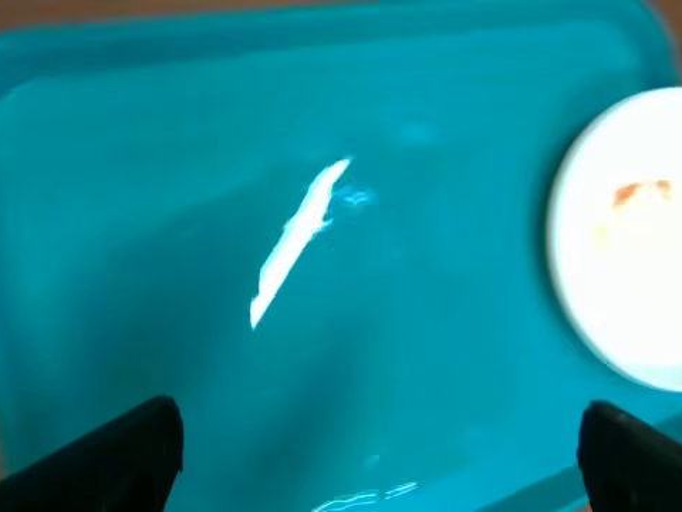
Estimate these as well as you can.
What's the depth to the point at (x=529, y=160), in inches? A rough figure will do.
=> 11
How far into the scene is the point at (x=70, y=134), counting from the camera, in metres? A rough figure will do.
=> 0.23
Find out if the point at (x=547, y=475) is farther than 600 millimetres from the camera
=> no
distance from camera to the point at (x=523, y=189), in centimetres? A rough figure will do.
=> 28
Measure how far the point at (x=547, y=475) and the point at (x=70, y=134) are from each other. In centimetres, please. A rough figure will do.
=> 32
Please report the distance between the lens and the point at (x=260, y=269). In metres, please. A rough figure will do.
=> 0.24
